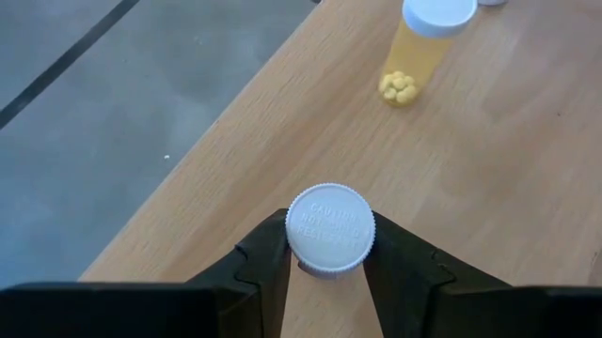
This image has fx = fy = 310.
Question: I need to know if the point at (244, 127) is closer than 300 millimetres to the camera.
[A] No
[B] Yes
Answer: B

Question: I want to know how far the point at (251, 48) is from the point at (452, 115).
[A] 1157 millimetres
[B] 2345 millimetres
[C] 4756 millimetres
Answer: A

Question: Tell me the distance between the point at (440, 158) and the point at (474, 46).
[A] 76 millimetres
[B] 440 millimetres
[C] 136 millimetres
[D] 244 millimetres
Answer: A

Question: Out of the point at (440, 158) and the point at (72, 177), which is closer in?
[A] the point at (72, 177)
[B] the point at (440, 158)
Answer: B

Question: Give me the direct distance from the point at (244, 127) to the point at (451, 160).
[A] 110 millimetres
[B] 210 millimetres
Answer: A

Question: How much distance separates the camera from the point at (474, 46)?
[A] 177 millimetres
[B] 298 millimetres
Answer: A

